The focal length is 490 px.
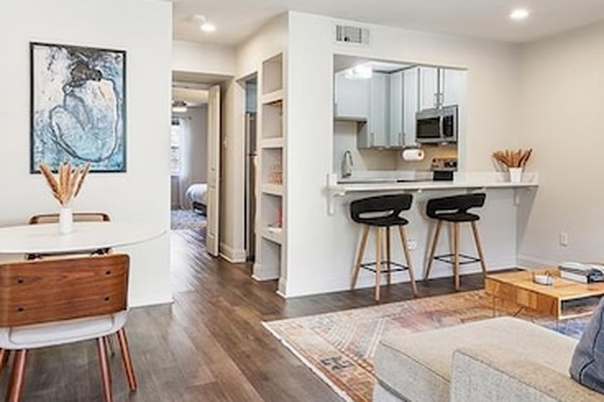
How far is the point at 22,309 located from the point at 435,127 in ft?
14.7

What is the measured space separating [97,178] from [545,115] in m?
4.28

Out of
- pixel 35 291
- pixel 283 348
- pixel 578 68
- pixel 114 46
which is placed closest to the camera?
pixel 35 291

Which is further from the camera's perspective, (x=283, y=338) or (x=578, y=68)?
(x=578, y=68)

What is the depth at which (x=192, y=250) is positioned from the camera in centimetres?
621

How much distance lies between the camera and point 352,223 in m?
4.44

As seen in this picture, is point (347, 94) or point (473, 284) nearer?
point (473, 284)

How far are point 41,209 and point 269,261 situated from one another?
79.6 inches

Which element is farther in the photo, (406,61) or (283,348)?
(406,61)

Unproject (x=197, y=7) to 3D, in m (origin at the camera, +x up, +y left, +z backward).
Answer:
(1.57, 0.84, -3.92)

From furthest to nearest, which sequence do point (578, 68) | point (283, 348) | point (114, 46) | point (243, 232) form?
1. point (243, 232)
2. point (578, 68)
3. point (114, 46)
4. point (283, 348)

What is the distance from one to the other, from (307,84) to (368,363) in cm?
235

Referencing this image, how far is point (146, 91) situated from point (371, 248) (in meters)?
2.42

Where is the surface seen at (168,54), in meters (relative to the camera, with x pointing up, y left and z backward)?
(1.17, 1.06, -3.86)

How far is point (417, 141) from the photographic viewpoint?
5797mm

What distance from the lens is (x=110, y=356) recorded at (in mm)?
2908

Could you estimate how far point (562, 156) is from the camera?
4.77 m

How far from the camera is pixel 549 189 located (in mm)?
4945

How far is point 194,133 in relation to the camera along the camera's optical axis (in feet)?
37.9

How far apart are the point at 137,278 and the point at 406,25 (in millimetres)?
3238

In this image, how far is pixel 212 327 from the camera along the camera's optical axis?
3.38m

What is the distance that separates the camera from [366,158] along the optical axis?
6312 mm

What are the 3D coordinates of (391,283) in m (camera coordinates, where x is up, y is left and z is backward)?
(-0.76, -0.84, -4.58)
